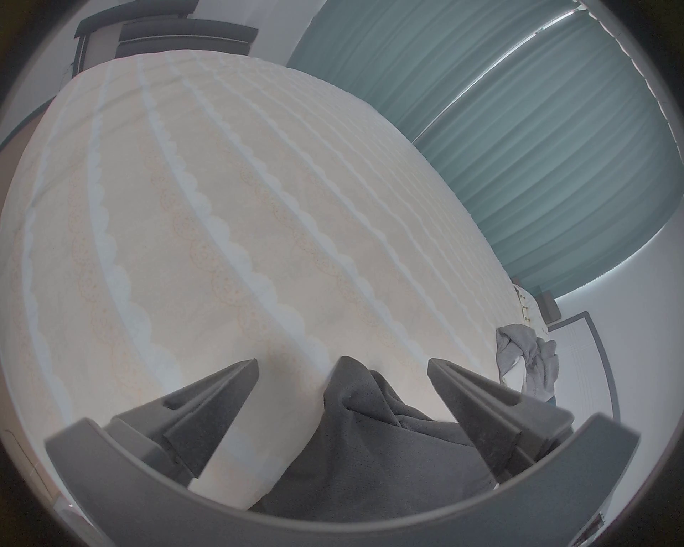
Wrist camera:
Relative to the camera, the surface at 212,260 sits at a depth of 11.0 centimeters.
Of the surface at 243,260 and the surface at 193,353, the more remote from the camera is the surface at 243,260.
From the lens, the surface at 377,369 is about 14.3 centimeters away.
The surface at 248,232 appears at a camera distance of 13.3 centimeters.
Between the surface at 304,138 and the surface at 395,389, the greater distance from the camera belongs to the surface at 304,138.
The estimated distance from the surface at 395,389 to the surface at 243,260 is 16.3 centimeters.
